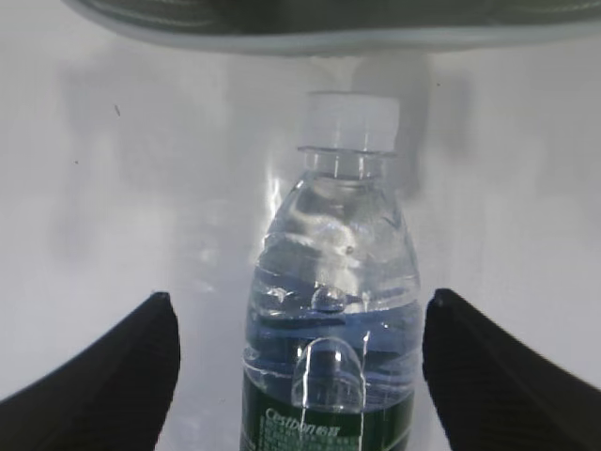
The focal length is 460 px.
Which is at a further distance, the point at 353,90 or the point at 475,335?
the point at 353,90

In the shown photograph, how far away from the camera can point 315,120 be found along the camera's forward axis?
0.586 feet

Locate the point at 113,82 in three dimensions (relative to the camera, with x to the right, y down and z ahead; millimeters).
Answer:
(-74, -49, 182)

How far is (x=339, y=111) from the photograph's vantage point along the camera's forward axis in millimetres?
177

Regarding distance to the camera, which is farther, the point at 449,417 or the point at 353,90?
the point at 353,90

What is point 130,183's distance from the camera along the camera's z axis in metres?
0.189

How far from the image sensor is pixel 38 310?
0.668 feet

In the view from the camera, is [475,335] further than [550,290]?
No

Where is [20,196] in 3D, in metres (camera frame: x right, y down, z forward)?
(-0.118, -0.005, 0.194)

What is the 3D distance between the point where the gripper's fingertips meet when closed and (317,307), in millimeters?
20

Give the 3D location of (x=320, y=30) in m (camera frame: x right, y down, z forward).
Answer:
(0.007, -0.066, 0.172)

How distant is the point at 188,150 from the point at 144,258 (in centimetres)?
5.0

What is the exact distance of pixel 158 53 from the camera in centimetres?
17.9

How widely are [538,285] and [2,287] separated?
8.86 inches

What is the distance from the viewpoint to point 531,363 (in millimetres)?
82

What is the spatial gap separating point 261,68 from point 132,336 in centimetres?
11.7

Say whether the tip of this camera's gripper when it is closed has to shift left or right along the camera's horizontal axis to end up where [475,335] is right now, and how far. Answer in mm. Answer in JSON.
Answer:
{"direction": "right", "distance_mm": 35}

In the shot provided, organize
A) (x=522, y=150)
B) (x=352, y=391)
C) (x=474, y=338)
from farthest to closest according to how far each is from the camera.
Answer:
(x=522, y=150) → (x=352, y=391) → (x=474, y=338)

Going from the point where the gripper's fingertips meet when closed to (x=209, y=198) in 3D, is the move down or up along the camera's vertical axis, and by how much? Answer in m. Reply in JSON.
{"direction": "up", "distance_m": 0.029}

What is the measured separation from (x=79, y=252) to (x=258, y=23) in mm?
120

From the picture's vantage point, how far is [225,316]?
0.197m

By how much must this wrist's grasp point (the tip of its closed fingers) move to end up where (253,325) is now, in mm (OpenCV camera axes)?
(-15, 13, 31)

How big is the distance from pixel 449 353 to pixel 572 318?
113 millimetres

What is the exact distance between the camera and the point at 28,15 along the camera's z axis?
18.0cm

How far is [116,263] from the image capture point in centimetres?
19.7

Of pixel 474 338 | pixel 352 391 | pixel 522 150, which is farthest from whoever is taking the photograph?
pixel 522 150

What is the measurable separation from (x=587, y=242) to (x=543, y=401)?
132mm
